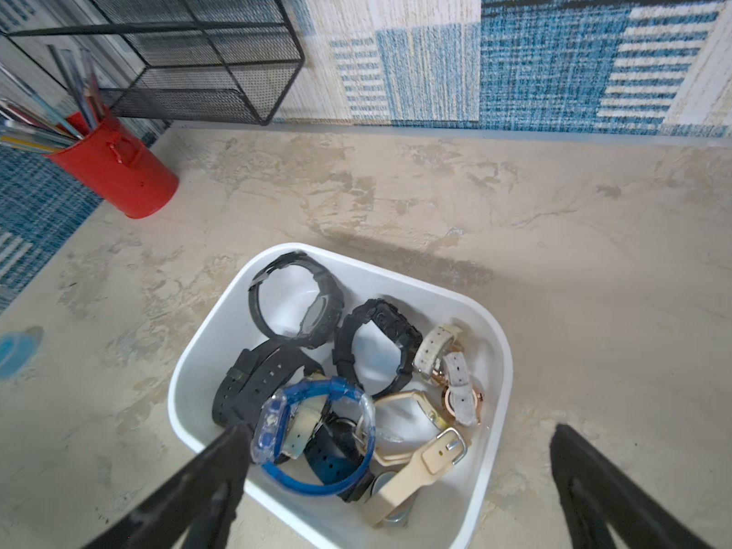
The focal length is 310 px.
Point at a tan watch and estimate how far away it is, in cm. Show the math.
Position in the image: (437, 456)
Endpoints: (364, 516), (462, 436)
Size in pixels = sqrt((462 - 364)^2 + (516 - 436)^2) = 127 px
Real size ≈ 8.4 cm
Depth = focal length * real size / size in pixels = 310 * 8.4 / 127 = 20.5 cm
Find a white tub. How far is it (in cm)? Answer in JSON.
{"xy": [324, 519], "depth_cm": 19.2}
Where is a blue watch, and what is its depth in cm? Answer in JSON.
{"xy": [266, 443], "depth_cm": 18.5}
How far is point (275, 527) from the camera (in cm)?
24.2
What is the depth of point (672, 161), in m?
0.329
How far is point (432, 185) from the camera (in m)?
0.383
